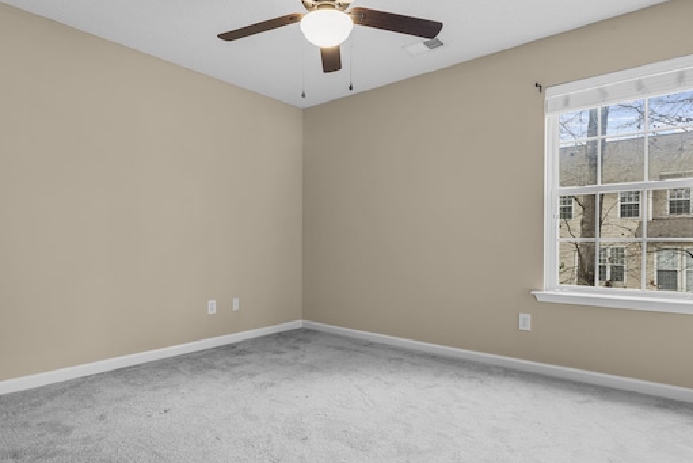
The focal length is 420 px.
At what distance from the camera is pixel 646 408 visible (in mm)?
2614

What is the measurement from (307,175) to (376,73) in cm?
146

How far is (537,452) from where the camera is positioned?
205 cm

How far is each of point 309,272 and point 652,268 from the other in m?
3.20

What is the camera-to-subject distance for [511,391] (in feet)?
9.52

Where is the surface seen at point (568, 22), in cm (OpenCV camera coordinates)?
(158, -148, 313)

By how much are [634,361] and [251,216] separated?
351cm

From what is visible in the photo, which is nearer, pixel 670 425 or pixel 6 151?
pixel 670 425

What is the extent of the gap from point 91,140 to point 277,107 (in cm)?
204

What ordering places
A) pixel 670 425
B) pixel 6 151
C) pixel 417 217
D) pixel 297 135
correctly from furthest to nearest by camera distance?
pixel 297 135, pixel 417 217, pixel 6 151, pixel 670 425

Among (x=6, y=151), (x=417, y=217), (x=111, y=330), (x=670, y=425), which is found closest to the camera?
(x=670, y=425)

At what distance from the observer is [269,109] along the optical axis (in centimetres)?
467

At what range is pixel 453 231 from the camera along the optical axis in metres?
3.82

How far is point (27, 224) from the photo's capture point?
288 centimetres

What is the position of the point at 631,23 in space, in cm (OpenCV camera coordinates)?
(194, -141, 300)

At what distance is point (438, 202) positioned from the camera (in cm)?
392

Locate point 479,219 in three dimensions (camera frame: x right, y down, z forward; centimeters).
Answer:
(114, -10, 367)

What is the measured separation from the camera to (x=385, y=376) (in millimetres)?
3207

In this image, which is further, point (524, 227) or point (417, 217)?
point (417, 217)

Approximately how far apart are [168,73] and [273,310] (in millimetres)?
2546

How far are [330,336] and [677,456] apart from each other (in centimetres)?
307

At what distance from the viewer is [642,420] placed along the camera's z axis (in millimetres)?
2438

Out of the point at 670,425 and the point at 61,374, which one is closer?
the point at 670,425
